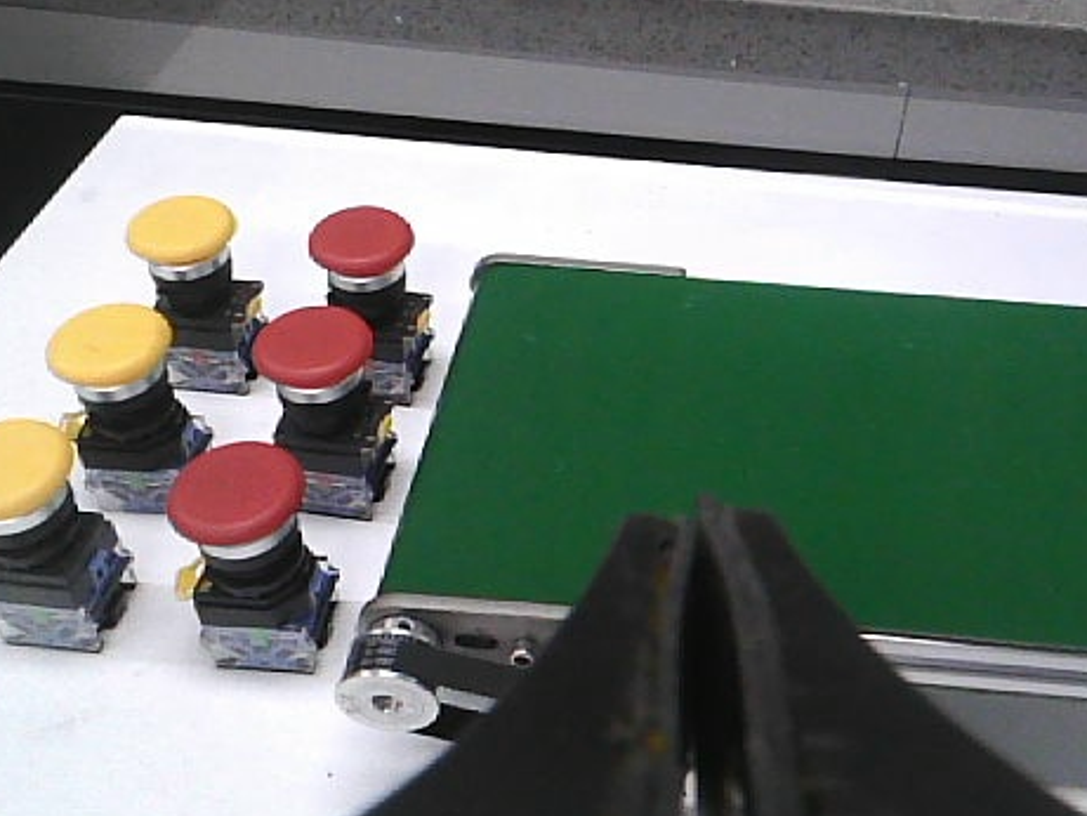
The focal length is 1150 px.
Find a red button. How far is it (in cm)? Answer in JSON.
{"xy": [364, 239], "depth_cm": 43.1}
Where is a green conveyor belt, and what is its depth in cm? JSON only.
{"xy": [1041, 475], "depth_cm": 36.6}
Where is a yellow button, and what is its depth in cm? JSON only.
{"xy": [8, 468], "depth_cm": 34.1}
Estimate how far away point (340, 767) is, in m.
0.356
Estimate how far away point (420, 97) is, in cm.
60.6
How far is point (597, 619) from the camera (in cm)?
9.2
